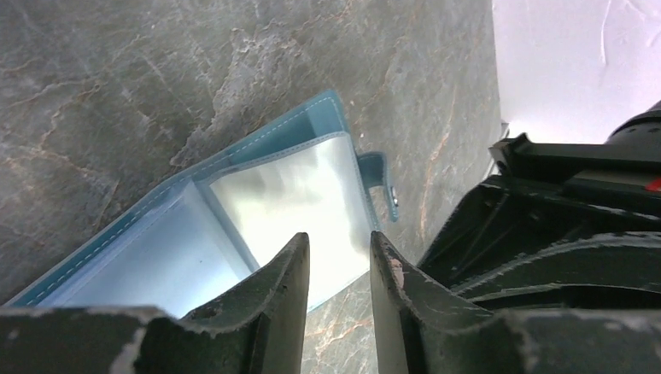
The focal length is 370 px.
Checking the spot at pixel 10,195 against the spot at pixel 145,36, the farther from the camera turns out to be the spot at pixel 145,36.
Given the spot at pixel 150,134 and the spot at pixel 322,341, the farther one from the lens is the spot at pixel 322,341.
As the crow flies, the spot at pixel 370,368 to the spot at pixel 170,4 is 10.6 in.
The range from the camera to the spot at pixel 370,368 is 11.1 in.
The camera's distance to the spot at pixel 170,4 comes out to 5.6 in.
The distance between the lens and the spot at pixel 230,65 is 6.5 in.
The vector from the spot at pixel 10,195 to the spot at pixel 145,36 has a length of 2.7 in.
